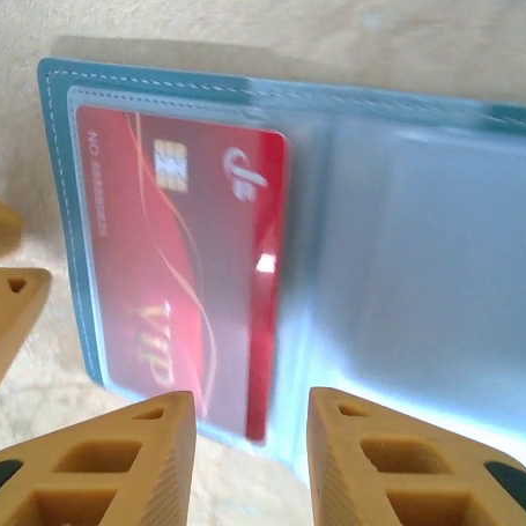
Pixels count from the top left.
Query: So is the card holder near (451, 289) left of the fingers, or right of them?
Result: right
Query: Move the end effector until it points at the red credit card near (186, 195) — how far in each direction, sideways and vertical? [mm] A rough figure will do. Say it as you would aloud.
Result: fifteen millimetres to the left; thirty-six millimetres up
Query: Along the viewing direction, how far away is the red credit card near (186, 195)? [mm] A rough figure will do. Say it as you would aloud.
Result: one hundred four millimetres
